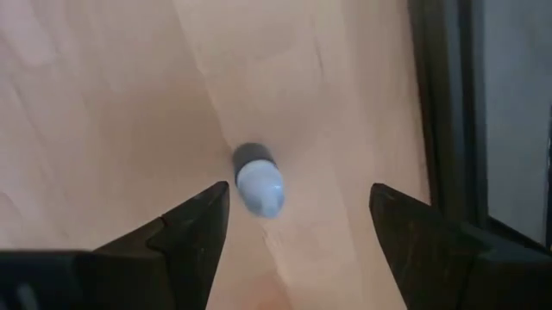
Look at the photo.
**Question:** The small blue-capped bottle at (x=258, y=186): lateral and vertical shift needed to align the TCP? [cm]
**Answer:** Left 1.9 centimetres; up 0.2 centimetres.

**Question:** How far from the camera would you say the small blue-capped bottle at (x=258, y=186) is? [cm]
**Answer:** 11.9 centimetres.

